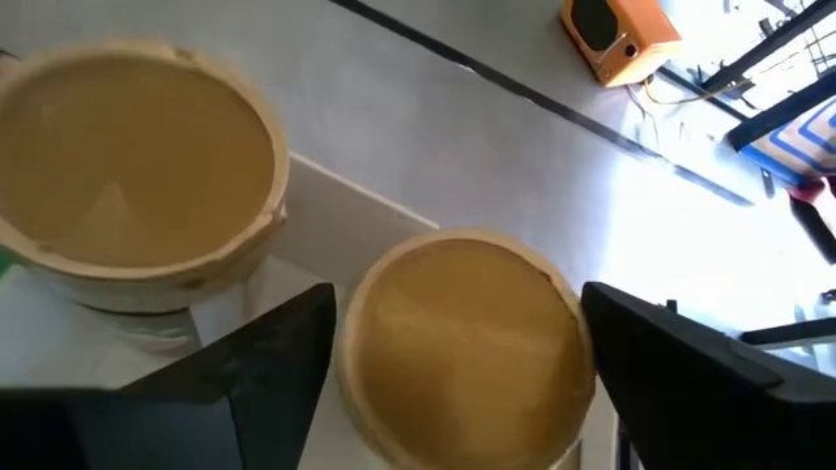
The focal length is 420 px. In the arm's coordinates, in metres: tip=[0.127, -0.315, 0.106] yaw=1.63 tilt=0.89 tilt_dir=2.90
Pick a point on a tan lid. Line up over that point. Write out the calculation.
Tan lid: at (468, 371)
Spot straight below the gripper: (457, 303)
Gap right in the image ≈ 0.001 m
Gap up in the image ≈ -0.017 m
Image right, in the arm's axes = (cos(yaw), sin(yaw)) = (cos(1.63), sin(1.63)) = (-0.059, 0.998)
Image up, in the arm's axes = (-sin(yaw), cos(yaw)) = (-0.998, -0.059)
Move = gap right * image right + gap up * image up = 0.001 * (-0.059, 0.998) + (-0.017) * (-0.998, -0.059) = (0.017, 0.002) m
Target = tip + move = (0.127, -0.315) + (0.017, 0.002) = (0.144, -0.313) m
Length of the move = sqrt(0.017^2 + 0.002^2) = 0.017 m
Lined up to begin with (within 0.02 m)? 0.017 < 0.02, so yes
